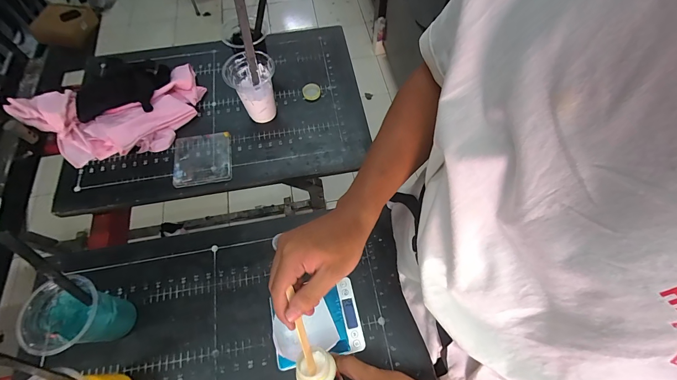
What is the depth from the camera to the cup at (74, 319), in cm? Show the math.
Edges: (15, 335), (134, 306)
Actual size across the view ≈ 16.5 cm
Size in pixels = √((134 − 15)² + (335 − 306)²) = 122 px
Focal length ≈ 320 px
Distance = focal length × actual size / size in pixels = 320 × 16.5 / 122 = 43.3 cm
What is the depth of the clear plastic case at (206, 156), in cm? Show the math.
Edges: (174, 159), (231, 159)
Actual size across the view ≈ 11.0 cm
Size in pixels = 231 − 174 = 57 px
Distance = focal length × actual size / size in pixels = 320 × 11.0 / 57 = 61.8 cm
